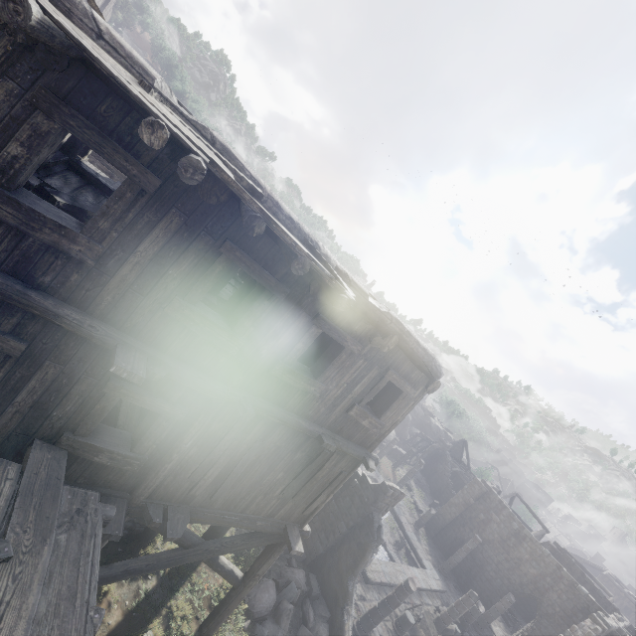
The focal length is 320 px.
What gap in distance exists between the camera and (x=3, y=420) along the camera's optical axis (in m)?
4.45

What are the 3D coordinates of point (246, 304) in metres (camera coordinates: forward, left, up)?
(5.36, 1.20, 0.23)

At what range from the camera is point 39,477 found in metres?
4.09

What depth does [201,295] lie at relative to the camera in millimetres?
4816

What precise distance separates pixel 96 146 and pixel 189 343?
111 inches

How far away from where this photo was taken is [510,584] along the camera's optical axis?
23609 millimetres

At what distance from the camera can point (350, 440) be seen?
309 inches

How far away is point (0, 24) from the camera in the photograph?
2.96m

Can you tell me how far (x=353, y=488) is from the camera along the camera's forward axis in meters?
14.0

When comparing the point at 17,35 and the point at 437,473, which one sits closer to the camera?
the point at 17,35

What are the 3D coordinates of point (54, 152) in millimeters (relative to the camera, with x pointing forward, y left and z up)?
(6758, 5607, 3516)

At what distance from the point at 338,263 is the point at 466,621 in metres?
25.2

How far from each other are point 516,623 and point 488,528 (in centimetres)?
837

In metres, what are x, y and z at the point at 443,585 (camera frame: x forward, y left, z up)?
(22.12, -8.75, -18.63)

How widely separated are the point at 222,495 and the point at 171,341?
373 cm

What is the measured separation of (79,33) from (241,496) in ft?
25.6

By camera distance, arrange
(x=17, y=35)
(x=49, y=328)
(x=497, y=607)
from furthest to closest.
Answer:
(x=497, y=607)
(x=49, y=328)
(x=17, y=35)

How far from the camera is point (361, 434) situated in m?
7.90

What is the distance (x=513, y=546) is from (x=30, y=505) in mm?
31930

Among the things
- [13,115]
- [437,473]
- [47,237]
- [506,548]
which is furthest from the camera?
[437,473]

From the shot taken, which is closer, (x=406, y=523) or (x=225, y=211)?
(x=225, y=211)

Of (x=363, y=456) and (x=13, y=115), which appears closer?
(x=13, y=115)

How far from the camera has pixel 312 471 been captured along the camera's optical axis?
7.75 m
